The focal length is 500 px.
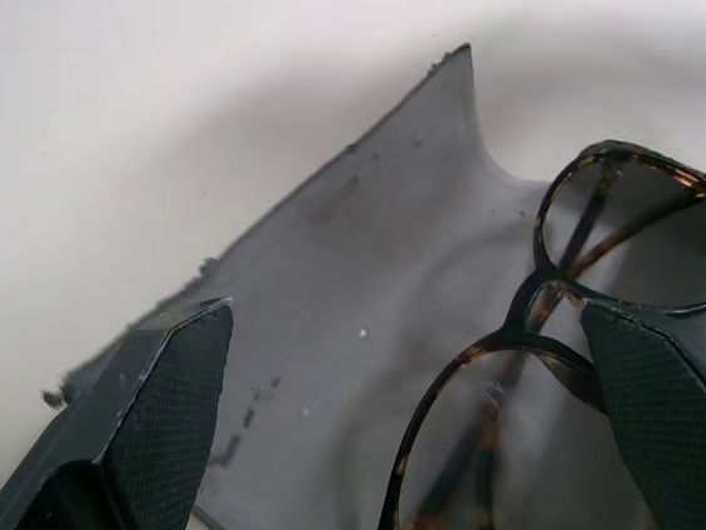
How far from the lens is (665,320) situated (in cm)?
7.9

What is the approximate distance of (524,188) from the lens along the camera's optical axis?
0.184 metres

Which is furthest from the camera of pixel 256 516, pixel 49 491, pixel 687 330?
pixel 256 516

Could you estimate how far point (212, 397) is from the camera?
0.089 metres

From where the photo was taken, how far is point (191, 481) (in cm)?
7.8

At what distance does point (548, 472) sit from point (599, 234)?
0.272 feet

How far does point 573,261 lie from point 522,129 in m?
0.072

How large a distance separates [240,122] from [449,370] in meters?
0.141

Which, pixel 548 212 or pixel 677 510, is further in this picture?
pixel 548 212

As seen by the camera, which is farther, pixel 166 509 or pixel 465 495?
pixel 465 495

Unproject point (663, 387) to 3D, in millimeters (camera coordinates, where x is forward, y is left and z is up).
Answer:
(72, -46, -18)

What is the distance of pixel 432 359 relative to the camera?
141mm

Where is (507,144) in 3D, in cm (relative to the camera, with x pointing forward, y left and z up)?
(20.0, -6.3, 4.9)

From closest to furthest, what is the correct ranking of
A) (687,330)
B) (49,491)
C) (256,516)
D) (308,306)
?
(49,491) → (687,330) → (256,516) → (308,306)

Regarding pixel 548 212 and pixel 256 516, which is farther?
pixel 548 212

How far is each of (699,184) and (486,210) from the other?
67 mm

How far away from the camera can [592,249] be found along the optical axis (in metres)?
0.162

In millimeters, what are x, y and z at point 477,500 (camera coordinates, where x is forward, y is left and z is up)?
(120, -31, -58)

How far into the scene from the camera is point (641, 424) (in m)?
0.078

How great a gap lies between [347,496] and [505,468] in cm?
4.0

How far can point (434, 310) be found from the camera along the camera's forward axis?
0.150 m

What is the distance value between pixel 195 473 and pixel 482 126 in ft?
0.578

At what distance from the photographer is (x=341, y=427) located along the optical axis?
0.129 m
